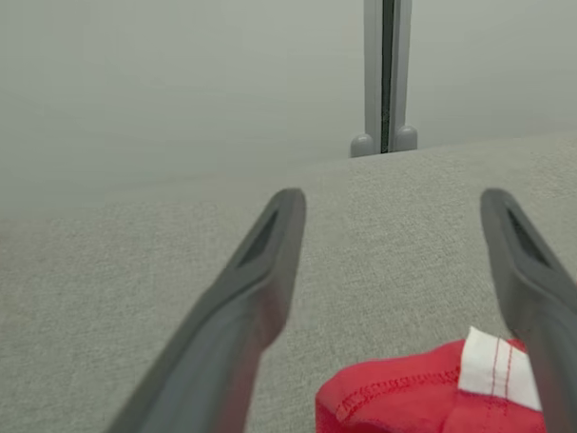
> Camera-to-pixel (107, 396) range in mm? Number only.
246
> Tell me how far into the scene pixel (510, 385) sits, measured from the camera. In mm, please. Number only.
157
> How far away from the viewer does pixel (269, 145) sit in mm? Number only.
734
> How long would a straight line from pixel (135, 207) to pixel (269, 145) be in mm? Number only.
364
> Which is further off, pixel (219, 30) or pixel (135, 207)?
pixel (219, 30)
> What is the distance between the camera and pixel (268, 90) in mm? Number only.
689
> Find the distance between pixel (520, 167) and the camera. In mm, please. Number only.
377
